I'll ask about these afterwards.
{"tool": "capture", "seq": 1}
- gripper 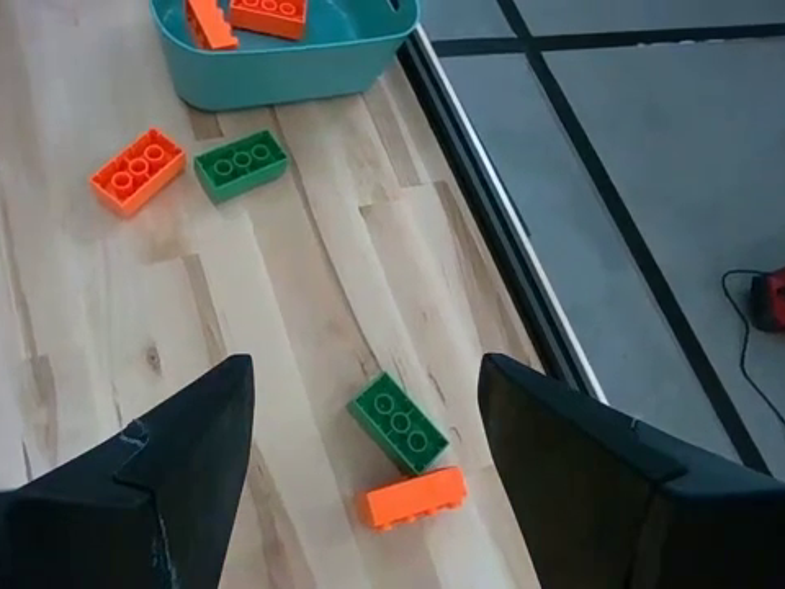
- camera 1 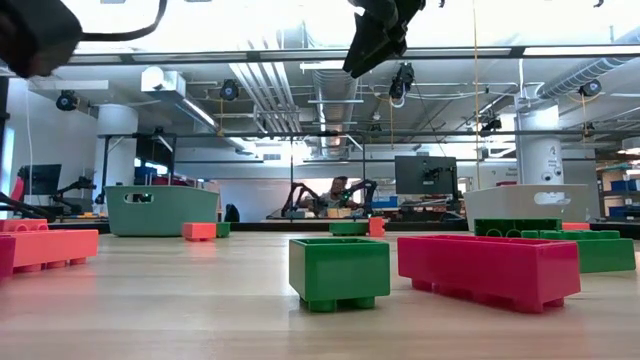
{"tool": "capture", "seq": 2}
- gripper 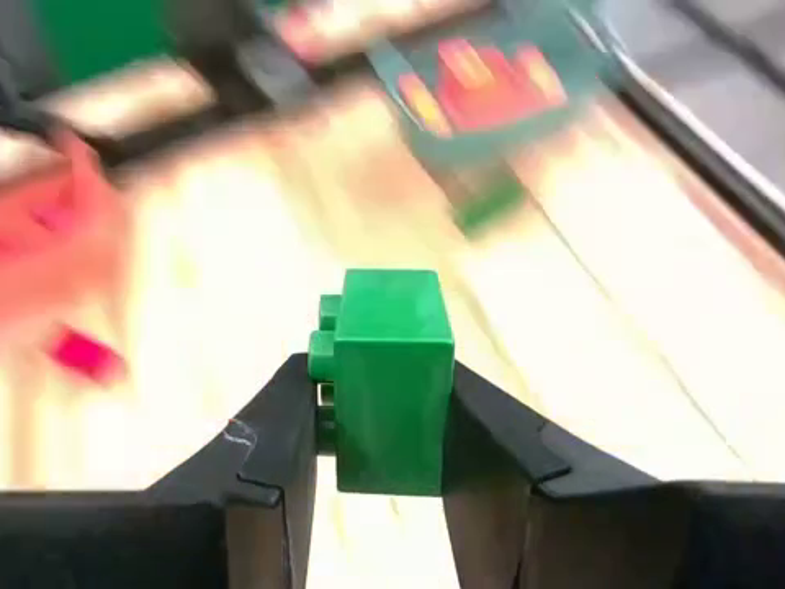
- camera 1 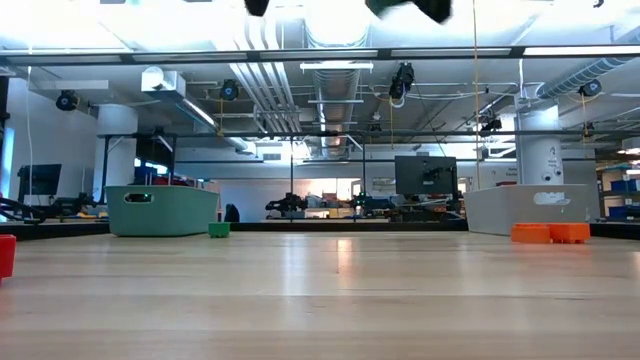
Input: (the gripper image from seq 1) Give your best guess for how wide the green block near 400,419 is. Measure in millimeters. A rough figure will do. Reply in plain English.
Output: My estimate is 37 millimeters.
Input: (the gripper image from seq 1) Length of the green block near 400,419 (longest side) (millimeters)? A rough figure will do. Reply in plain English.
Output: around 66 millimeters
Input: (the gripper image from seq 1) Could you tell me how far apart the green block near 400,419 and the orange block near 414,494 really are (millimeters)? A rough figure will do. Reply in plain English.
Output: That's roughly 51 millimeters.
